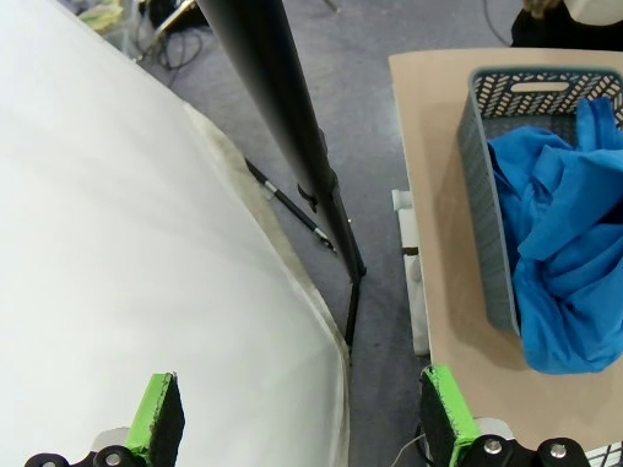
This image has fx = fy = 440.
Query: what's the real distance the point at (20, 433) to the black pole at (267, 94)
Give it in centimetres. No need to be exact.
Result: Somewhere around 25 cm.
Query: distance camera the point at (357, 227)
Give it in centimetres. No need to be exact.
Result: I'd estimate 146 cm.
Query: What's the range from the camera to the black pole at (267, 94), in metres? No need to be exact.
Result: 0.18 m, roughly.
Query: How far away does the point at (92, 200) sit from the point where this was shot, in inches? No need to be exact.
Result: It's about 18 in away.
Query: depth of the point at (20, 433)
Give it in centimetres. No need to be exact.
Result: Roughly 22 cm.
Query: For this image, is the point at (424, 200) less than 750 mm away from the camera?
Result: Yes.
